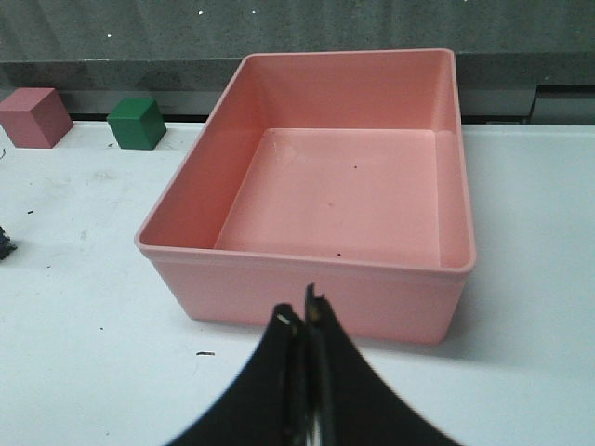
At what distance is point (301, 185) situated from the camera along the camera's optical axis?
518 mm

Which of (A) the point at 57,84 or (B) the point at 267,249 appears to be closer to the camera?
(B) the point at 267,249

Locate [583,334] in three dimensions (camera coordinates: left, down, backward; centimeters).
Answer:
(-22.3, 9.5, -35.6)

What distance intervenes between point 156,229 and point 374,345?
0.196 metres

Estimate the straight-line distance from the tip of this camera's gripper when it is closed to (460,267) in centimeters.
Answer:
22.6

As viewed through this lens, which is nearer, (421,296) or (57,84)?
(421,296)

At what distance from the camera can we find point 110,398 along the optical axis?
36.2 cm

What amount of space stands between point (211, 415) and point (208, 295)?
30.4 centimetres

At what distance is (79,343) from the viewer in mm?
402

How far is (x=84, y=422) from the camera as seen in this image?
13.77 inches

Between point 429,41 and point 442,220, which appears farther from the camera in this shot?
point 429,41

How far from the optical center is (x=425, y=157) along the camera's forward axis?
53.0 cm

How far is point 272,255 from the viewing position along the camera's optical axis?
1.030 feet

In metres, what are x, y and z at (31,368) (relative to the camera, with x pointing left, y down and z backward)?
(0.222, 0.132, -0.389)

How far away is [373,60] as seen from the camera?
522 millimetres

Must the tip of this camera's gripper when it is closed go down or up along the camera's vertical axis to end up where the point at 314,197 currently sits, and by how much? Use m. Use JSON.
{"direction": "up", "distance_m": 0.048}

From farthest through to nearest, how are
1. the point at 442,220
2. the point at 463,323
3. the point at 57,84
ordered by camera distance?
the point at 57,84 > the point at 442,220 > the point at 463,323

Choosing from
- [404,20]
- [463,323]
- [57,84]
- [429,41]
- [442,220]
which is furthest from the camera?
[57,84]

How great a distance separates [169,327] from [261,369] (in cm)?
34.5

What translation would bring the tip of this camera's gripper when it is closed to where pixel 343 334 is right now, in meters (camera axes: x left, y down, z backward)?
(-0.007, -0.007, 0.022)

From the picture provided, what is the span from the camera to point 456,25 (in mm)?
566

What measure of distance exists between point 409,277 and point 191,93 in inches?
17.19

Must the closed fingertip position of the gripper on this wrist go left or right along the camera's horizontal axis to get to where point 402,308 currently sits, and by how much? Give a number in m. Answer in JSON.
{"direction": "right", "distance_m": 0.074}

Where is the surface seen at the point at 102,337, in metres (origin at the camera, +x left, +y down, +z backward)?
(0.168, 0.110, -0.404)

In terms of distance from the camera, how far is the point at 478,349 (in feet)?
1.169

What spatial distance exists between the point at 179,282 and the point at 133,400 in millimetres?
98

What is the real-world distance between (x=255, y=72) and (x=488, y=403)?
1.393 feet
